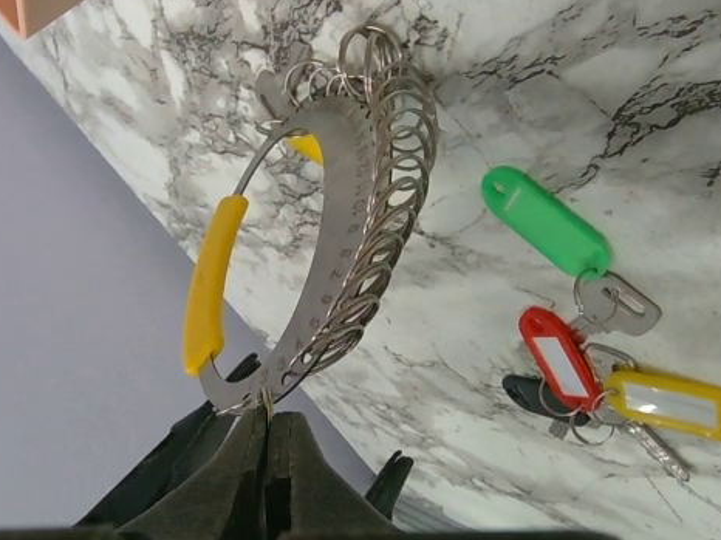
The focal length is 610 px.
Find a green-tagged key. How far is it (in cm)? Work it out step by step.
Location: (537, 217)
Edges: (486, 174), (605, 271)
Size in pixels = √((605 − 486)² + (271 − 174)²) = 154 px
Real size ≈ 4.8 cm
Distance = focal length × real size ÷ size in pixels = 610 × 4.8 ÷ 154 = 19.0 cm
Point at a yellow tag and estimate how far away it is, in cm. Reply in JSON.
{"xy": [706, 410], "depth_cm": 19.7}
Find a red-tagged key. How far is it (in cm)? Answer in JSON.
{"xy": [554, 342], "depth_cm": 23.1}
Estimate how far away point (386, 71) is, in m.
0.189
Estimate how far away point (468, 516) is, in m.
0.511
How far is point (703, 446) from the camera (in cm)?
21.8
